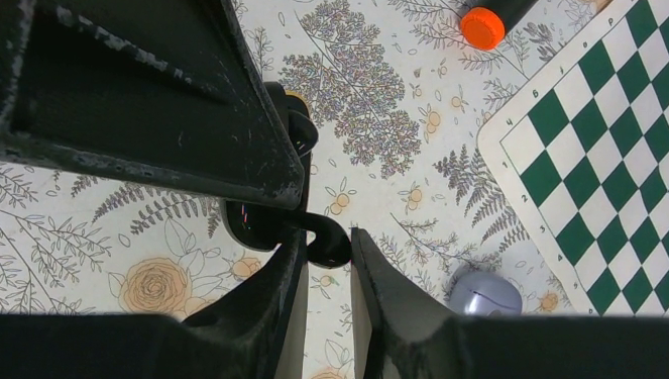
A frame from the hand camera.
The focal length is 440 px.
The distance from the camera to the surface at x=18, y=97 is 70 millimetres.
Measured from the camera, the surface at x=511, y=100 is 360 millimetres away.
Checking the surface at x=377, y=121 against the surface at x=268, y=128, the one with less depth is the surface at x=268, y=128.
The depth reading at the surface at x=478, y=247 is 364 millimetres.
